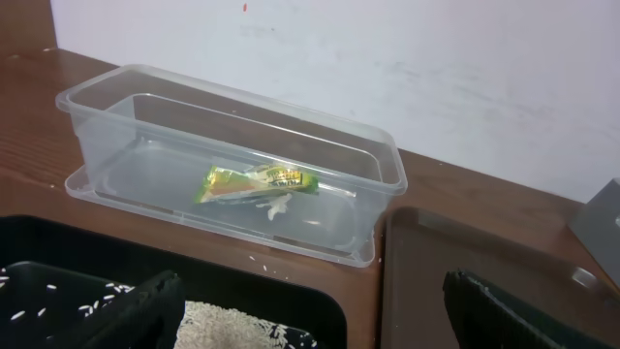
Operator: If I wanted my jaws lined up with the black tray at pixel column 48, row 242, how far would I slide sideways (cm)? Leave out the unit. Positive means left.
Robot: 20.4
Operator: How much farther forward along the approach axis is the black tray at pixel column 48, row 242 than the fingertips (cm)? Leave out the unit.
Robot: 12.2
